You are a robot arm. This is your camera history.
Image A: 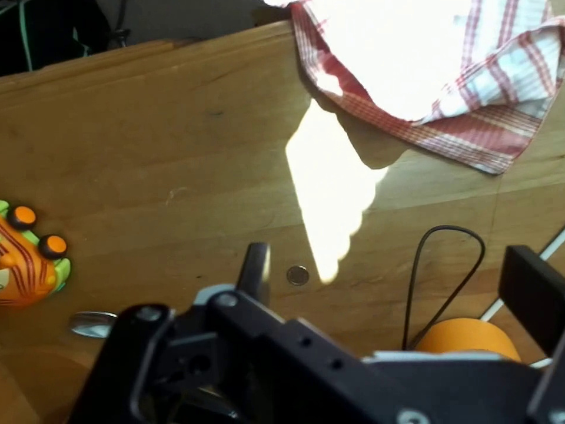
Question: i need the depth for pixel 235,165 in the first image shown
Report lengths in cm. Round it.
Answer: It's 43 centimetres away.

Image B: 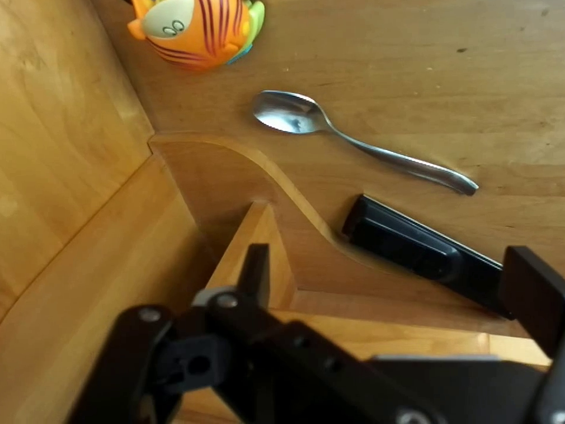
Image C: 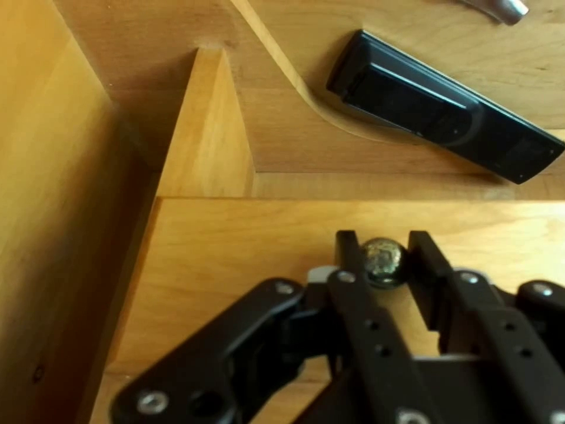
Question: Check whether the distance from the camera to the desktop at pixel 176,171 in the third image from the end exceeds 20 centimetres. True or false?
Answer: true

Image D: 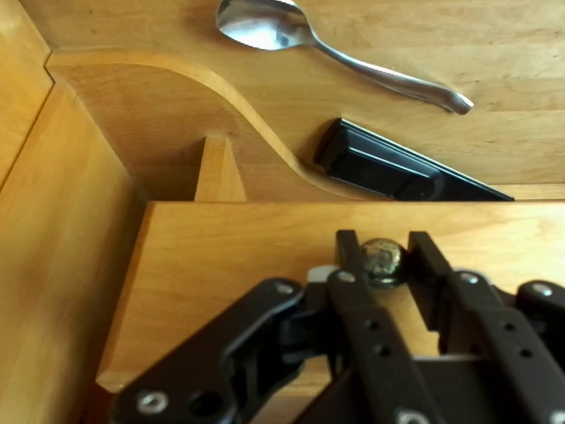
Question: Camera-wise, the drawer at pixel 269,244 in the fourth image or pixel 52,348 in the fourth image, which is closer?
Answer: The drawer at pixel 269,244 in the fourth image is the nearer one.

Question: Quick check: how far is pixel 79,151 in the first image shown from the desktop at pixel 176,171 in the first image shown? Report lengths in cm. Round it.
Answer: It's about 10 centimetres.

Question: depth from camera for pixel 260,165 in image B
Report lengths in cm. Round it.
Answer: Close to 41 centimetres.

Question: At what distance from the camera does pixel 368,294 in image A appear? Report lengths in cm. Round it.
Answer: It's 47 centimetres away.

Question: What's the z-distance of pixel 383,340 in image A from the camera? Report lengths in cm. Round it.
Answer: It's about 49 centimetres away.

